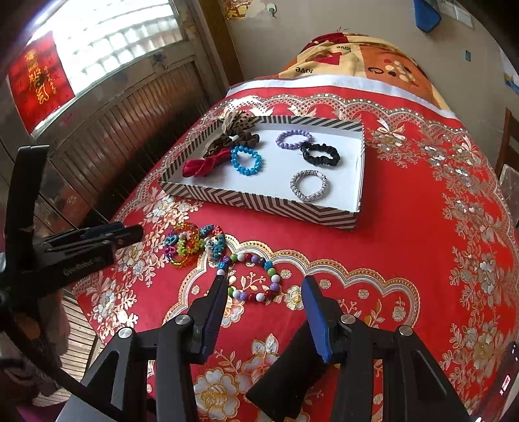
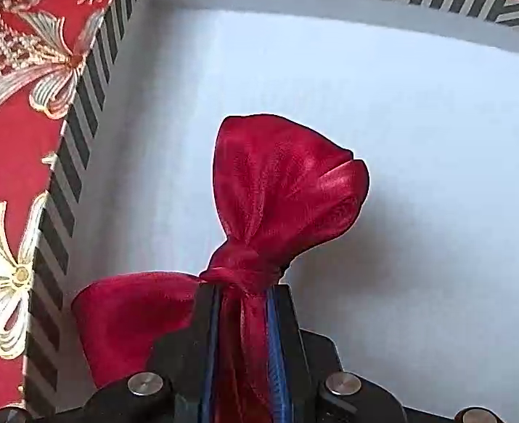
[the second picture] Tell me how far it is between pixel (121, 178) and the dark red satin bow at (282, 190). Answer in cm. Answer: Roughly 7.5 cm
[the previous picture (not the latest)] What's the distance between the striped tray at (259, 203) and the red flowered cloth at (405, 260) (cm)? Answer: Roughly 19.6 cm
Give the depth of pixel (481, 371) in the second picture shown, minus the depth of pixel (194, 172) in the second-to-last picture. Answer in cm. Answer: -17.8 cm
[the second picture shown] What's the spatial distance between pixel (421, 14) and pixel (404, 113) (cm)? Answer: Roughly 5.7 cm
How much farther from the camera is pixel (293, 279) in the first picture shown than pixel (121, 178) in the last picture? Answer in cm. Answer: 4.9 cm
